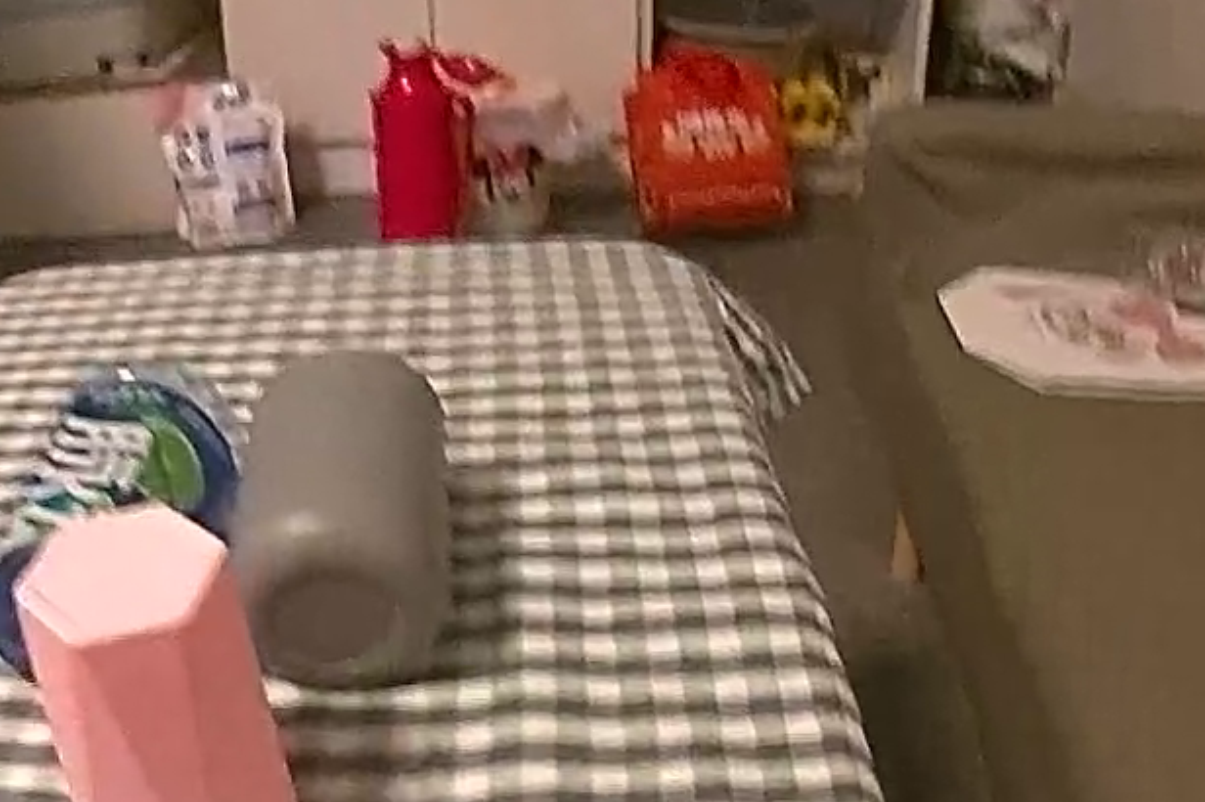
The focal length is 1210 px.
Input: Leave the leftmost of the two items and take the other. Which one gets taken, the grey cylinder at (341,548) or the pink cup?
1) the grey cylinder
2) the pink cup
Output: 1) the grey cylinder
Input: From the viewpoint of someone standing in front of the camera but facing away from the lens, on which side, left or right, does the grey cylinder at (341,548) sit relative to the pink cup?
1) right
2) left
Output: 1) right
